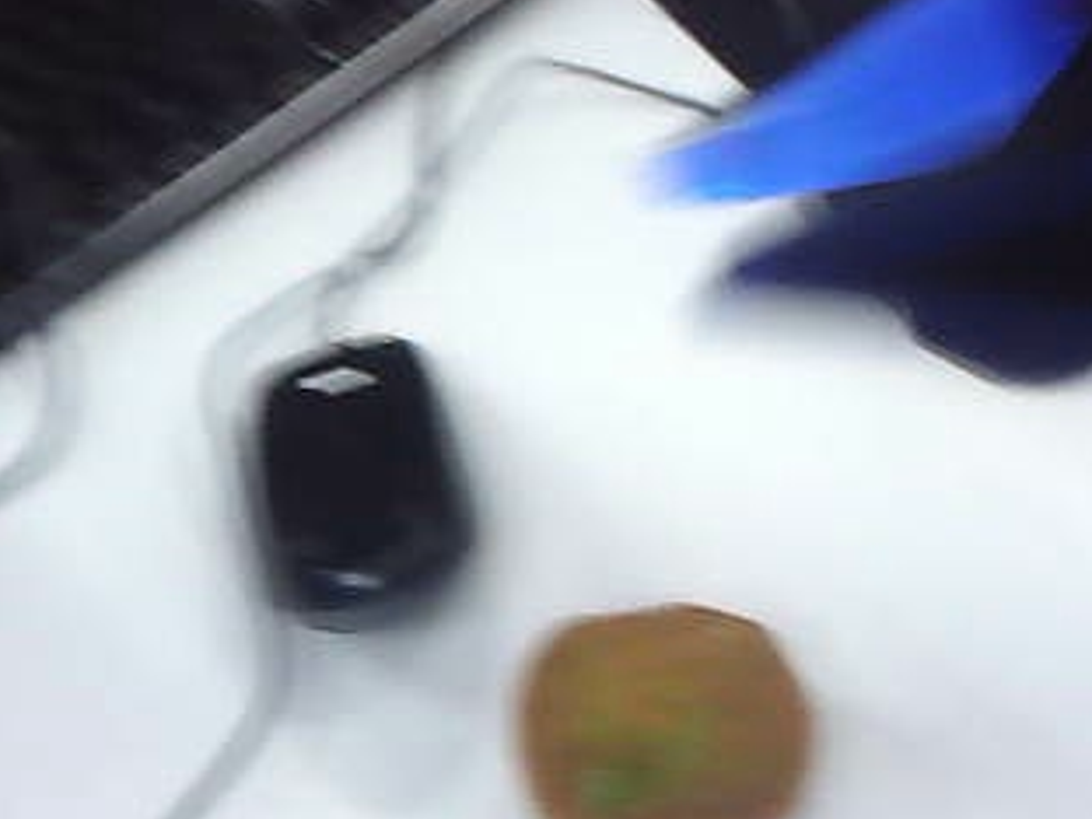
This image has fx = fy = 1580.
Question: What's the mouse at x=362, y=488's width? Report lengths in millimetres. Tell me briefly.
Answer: It measures about 52 millimeters.

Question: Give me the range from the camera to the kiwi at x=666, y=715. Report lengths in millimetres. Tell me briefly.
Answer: That's 343 millimeters.

